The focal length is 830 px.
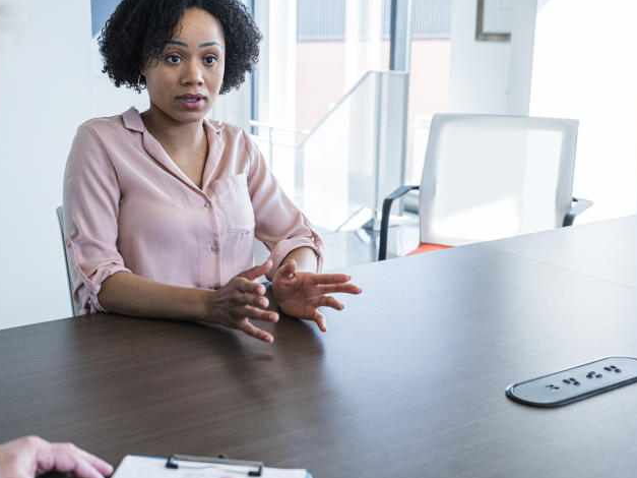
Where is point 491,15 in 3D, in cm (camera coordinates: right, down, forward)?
(98, -127, 479)

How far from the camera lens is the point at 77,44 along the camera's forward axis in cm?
320

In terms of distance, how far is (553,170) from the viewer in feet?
10.3

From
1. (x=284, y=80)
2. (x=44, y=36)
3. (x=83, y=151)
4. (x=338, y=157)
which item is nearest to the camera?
(x=83, y=151)

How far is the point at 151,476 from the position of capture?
1.09 meters

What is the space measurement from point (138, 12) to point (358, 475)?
1379mm

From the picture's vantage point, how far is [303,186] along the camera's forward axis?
4811mm

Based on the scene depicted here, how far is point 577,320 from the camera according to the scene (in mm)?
1761

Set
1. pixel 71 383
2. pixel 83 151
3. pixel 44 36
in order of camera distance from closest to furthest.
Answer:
pixel 71 383, pixel 83 151, pixel 44 36

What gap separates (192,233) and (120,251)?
18 cm

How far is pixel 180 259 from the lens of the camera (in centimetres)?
199

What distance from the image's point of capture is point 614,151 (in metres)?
4.53

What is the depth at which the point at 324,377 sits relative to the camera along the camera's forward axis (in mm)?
1425

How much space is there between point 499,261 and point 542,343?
556mm

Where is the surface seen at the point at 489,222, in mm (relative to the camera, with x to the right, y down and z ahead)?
(659, -65, 3259)

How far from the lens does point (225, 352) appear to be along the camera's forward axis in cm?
152

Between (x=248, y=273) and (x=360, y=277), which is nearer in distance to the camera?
(x=248, y=273)

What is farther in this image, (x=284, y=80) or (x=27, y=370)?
(x=284, y=80)

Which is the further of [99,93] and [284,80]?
[284,80]

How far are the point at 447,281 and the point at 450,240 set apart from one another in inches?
52.2

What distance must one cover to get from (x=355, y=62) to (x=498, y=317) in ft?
14.0

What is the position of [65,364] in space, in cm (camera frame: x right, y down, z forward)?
(-44, 22, 143)

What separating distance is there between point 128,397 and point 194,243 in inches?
28.6
